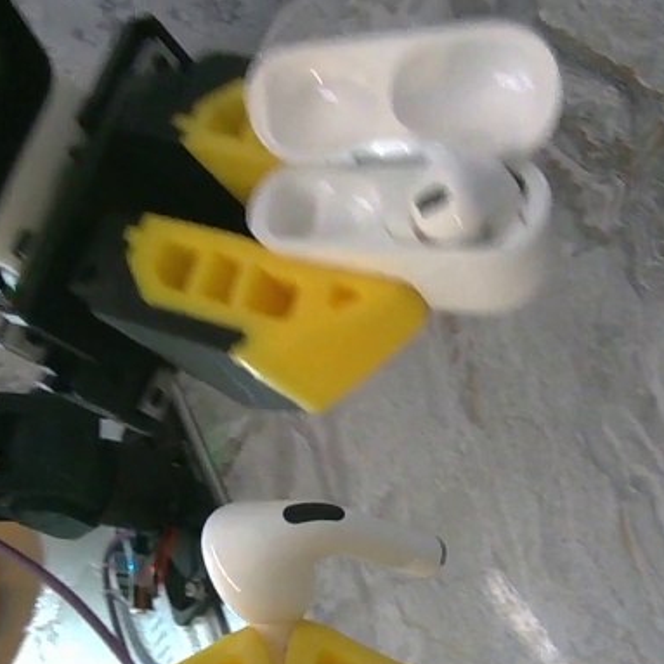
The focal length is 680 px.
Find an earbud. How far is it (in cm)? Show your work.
Location: (467, 200)
Endpoints: (410, 198), (520, 198)
Size in the image = 520 - 410 = 110 px
Real size ≈ 1.9 cm
Depth = focal length × real size / size in the image = 680 × 1.9 / 110 = 11.7 cm
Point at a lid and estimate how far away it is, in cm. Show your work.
Location: (470, 84)
Endpoints: (402, 31), (405, 151)
Size in the image = √((405 - 402)² + (151 - 31)²) = 120 px
Real size ≈ 2.1 cm
Depth = focal length × real size / size in the image = 680 × 2.1 / 120 = 11.9 cm
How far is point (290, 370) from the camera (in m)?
0.138
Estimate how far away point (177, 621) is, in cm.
47.0
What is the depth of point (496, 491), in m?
0.311
